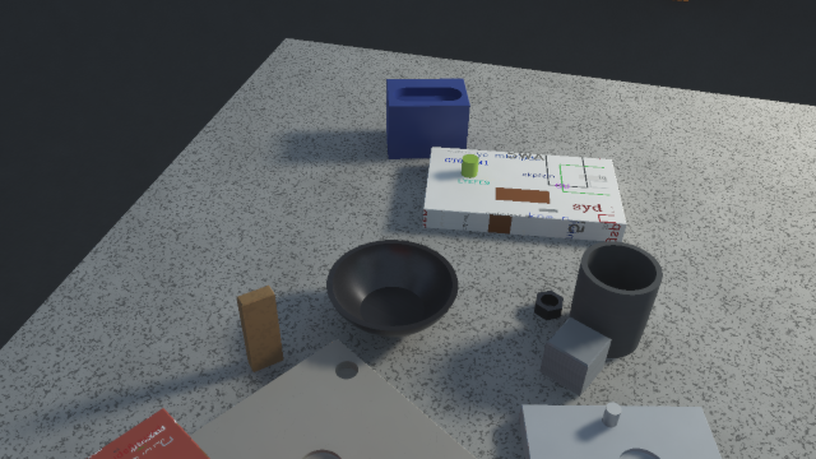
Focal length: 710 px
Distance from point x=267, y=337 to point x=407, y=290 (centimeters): 11.4
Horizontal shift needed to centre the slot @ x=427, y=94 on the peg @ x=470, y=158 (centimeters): 8.2
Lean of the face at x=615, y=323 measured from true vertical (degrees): 1
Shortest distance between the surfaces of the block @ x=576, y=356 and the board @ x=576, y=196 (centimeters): 12.0
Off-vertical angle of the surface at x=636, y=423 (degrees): 90
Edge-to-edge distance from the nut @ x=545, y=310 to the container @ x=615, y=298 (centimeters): 0.6
